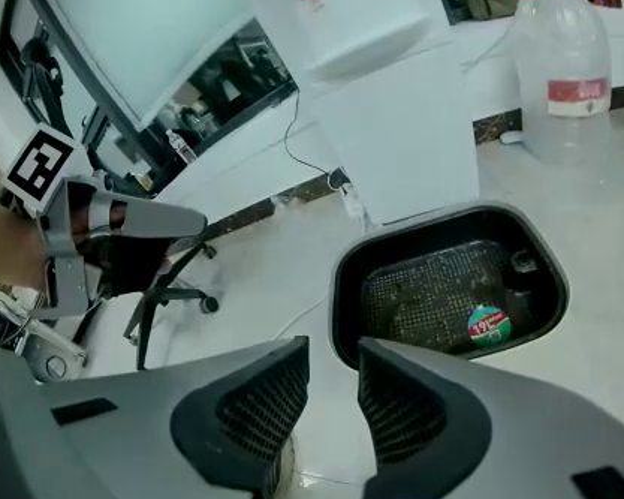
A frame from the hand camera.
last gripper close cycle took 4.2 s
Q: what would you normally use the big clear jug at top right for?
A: It's normally used to hold water or another liquid.
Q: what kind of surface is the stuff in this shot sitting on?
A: pale, smooth indoor floor
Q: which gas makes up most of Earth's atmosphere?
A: nitrogen
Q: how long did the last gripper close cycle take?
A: The last gripper close cycle took 4.2 s.
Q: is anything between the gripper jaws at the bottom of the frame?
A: No, the jaws are open slightly and nothing is between them.
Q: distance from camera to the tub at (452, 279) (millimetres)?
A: approximately 286 millimeters
